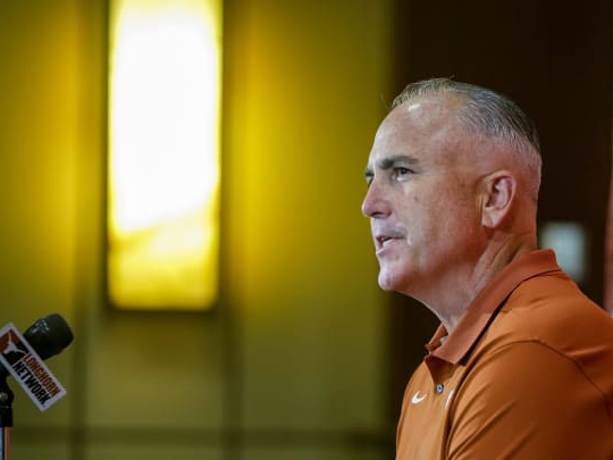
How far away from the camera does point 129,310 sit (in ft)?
44.3

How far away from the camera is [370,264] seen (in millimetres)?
13763

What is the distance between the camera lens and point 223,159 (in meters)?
13.7

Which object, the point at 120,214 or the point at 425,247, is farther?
the point at 120,214

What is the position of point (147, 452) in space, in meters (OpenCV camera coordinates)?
(-0.84, 1.17, 13.38)

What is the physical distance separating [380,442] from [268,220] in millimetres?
1361

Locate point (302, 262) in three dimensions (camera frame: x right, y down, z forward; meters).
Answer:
(-0.02, 0.18, 13.84)

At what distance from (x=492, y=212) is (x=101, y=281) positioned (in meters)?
8.64

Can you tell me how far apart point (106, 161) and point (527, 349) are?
9.42 m

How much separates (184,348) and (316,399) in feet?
2.52

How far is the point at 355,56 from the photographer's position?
13811 mm

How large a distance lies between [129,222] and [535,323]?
921cm

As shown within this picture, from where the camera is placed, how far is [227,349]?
13.6 metres

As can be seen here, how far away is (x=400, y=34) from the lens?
13816 millimetres

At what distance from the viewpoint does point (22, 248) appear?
45.0ft

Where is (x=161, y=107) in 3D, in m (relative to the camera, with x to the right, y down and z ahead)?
(-0.77, -0.66, 13.55)

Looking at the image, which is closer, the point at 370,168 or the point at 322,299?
the point at 370,168

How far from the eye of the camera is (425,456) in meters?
4.62

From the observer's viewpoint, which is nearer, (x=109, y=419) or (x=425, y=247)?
(x=425, y=247)

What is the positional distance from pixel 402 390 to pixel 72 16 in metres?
2.68

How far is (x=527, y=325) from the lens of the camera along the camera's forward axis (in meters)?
4.34
